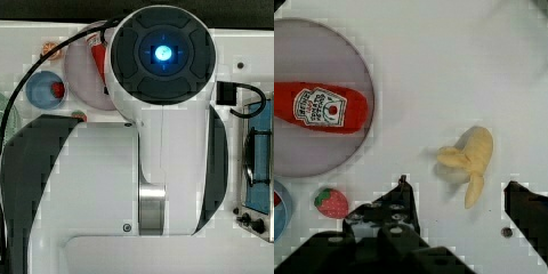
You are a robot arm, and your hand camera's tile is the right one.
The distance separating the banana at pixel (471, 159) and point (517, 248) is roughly one hundred seventy millimetres.
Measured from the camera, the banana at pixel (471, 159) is five hundred sixty-two millimetres away.
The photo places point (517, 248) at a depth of five hundred ninety-one millimetres.
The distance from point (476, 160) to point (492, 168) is forty-three millimetres.
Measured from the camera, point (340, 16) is five hundred seventy-four millimetres away.
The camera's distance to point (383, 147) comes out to five hundred seventy-nine millimetres.
